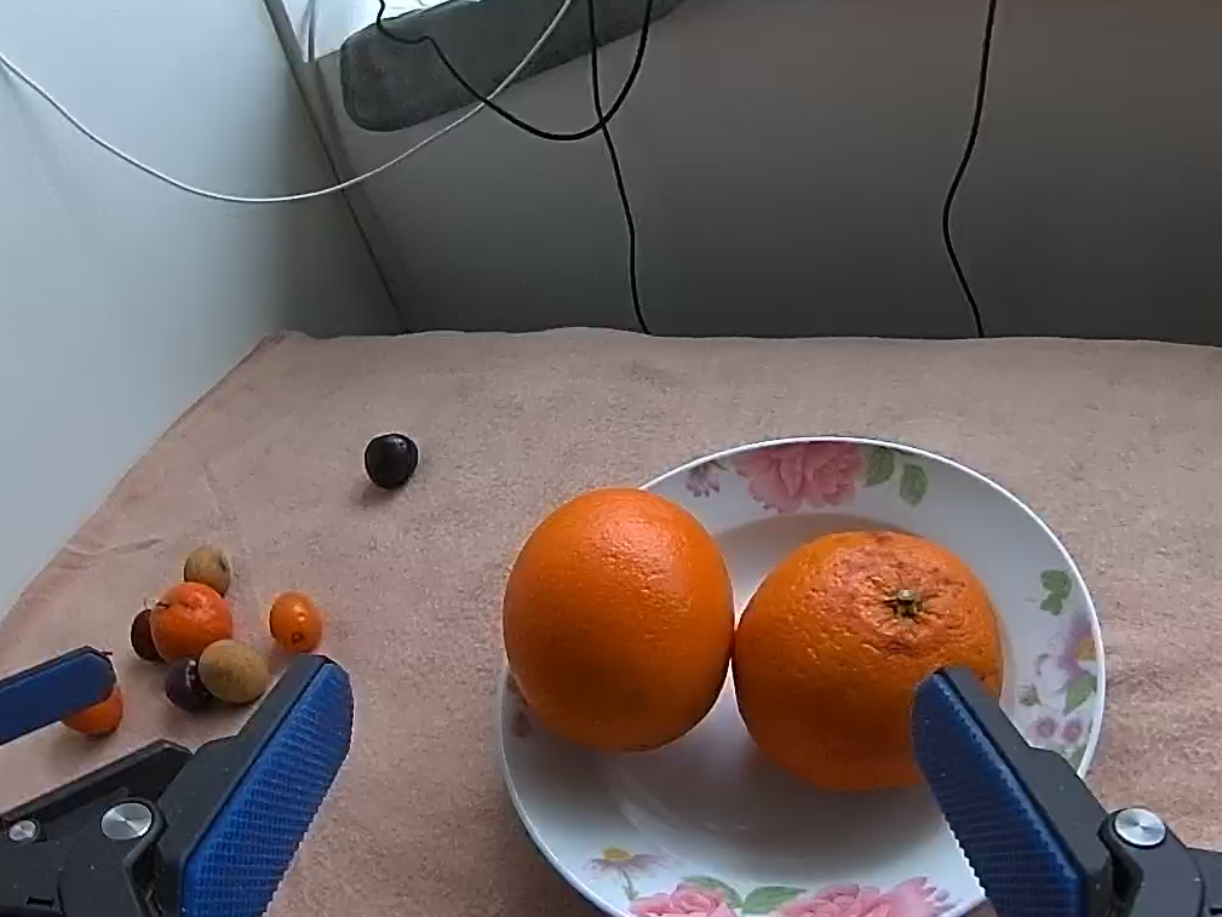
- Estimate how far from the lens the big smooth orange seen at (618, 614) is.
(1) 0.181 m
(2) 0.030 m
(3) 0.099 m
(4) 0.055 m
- 1
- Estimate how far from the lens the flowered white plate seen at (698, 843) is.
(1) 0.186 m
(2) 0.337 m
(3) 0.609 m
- 1
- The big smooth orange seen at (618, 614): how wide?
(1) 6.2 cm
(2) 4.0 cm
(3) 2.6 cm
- 1
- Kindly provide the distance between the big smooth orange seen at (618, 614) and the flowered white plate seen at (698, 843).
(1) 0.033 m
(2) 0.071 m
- 2
